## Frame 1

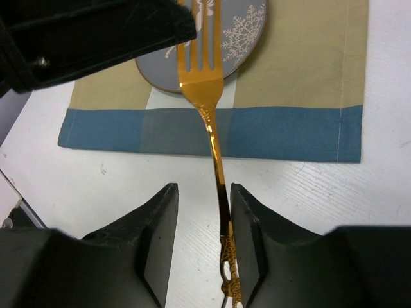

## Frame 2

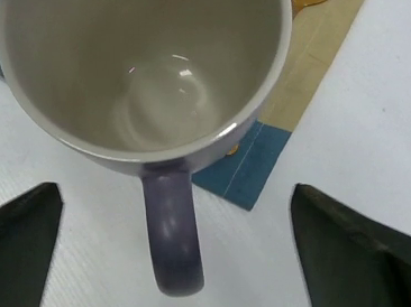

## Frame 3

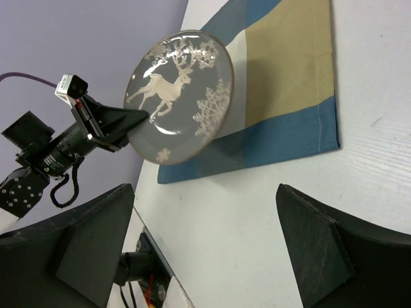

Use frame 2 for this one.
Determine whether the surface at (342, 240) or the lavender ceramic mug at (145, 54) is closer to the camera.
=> The surface at (342, 240), by the look of it.
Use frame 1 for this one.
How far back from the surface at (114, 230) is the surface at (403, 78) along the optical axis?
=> Looks like 19cm.
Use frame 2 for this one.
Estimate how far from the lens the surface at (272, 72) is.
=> The camera is 12cm from the surface at (272, 72).
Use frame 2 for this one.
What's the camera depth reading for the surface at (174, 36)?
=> Close to 18cm.
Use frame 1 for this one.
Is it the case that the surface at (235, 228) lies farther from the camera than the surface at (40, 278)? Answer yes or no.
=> Yes.
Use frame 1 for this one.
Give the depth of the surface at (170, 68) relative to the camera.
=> Close to 38cm.
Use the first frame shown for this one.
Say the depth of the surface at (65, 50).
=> Roughly 11cm from the viewpoint.
